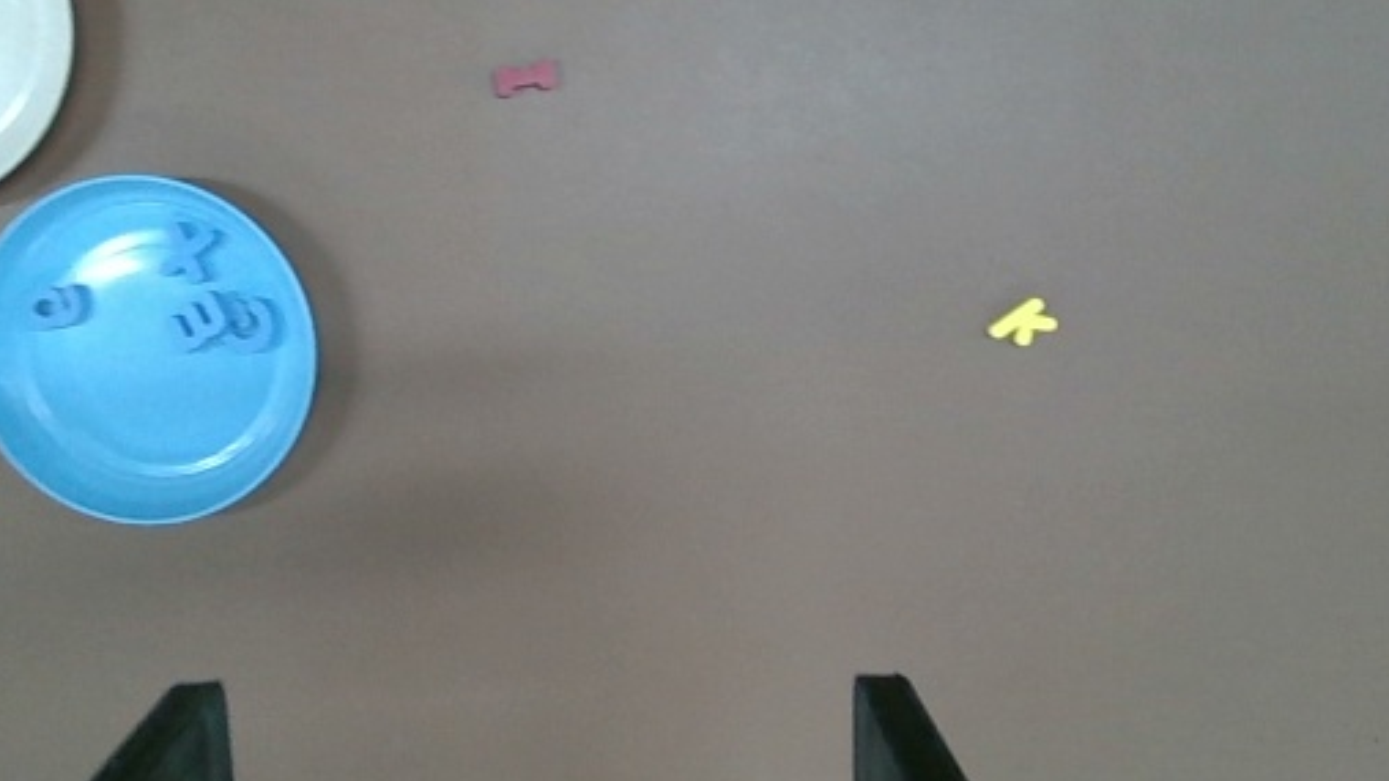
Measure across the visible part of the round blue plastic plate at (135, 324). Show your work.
Real size ≈ 19.5 cm
Edges: (141, 176), (141, 522)
Apparent size = 522 - 176 = 346 px
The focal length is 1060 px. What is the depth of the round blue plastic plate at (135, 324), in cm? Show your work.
Distance from the camera = focal length · real size / apparent size = 1060 · 19.5 / 346 = 59.7 cm
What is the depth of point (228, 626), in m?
0.632
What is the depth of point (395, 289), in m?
0.609
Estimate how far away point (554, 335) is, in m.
0.611
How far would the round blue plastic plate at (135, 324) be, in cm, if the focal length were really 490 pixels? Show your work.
Distance from the camera = focal length · real size / apparent size = 490 · 19.5 / 346 = 27.6 cm
